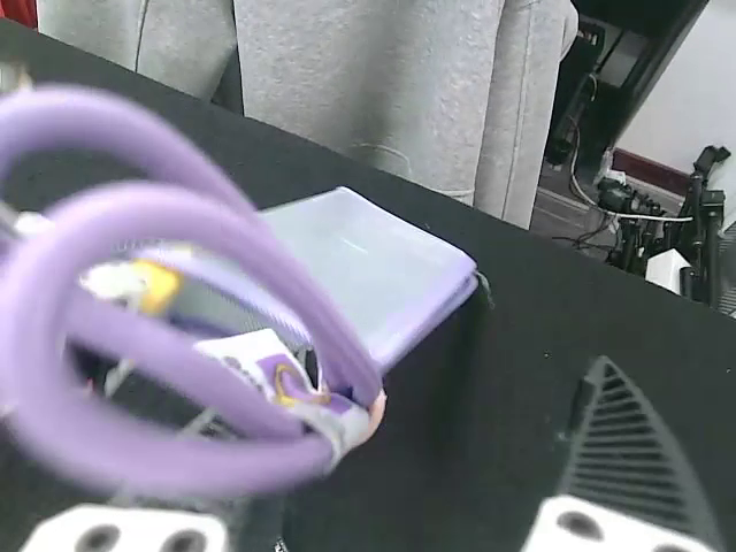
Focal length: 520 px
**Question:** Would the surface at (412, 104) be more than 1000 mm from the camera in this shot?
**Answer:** No

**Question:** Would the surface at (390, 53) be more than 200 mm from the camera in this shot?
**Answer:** Yes

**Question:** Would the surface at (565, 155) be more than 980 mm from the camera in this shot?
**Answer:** Yes

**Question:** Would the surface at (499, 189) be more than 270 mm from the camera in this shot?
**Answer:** Yes

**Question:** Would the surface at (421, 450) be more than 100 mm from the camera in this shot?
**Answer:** Yes

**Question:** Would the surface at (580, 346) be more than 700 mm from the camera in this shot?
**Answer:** No

